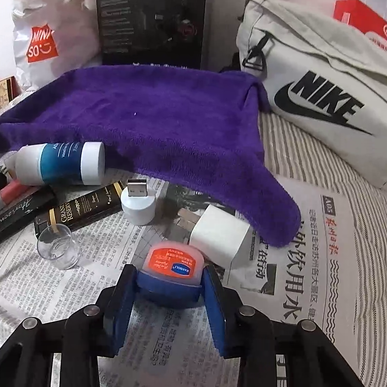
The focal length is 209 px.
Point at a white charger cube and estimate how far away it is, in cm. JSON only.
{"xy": [220, 238], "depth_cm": 11.3}
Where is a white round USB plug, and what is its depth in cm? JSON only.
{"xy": [138, 204], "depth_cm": 13.1}
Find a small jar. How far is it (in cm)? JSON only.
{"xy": [173, 263], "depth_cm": 11.0}
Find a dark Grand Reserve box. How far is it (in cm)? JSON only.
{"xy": [83, 208], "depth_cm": 14.4}
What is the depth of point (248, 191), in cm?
13.6
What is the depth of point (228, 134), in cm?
20.5
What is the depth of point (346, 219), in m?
0.138
